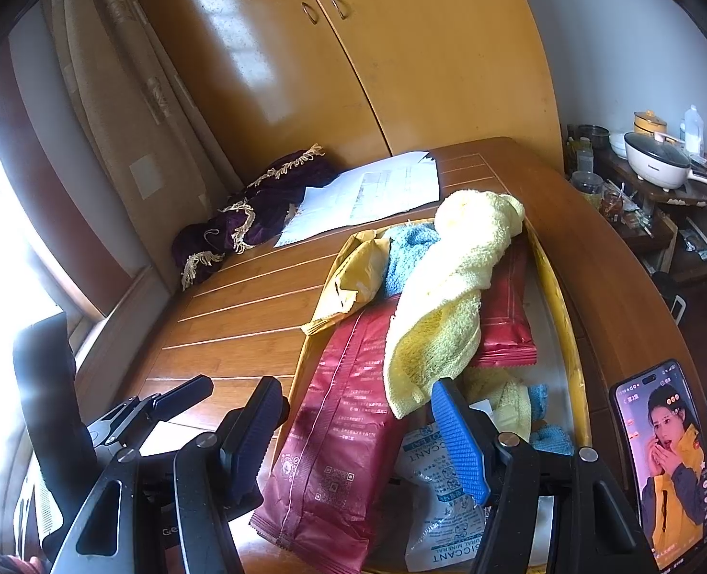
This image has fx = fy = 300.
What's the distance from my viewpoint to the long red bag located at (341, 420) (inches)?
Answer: 5.8
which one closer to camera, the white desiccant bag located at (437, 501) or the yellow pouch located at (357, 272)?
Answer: white desiccant bag
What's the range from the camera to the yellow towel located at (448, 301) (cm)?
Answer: 14.8
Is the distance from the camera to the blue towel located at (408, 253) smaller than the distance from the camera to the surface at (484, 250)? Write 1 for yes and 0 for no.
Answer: 0
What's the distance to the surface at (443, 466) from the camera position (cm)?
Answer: 12.1
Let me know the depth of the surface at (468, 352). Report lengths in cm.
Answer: 13.9
